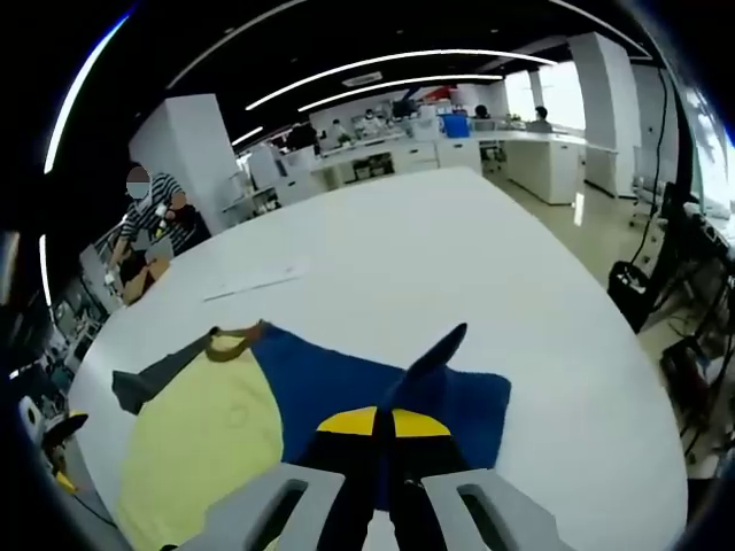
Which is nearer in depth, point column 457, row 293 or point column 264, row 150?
Point column 457, row 293

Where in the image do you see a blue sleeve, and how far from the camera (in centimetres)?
column 322, row 379, 23.0 centimetres

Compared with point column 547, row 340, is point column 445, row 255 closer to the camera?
No

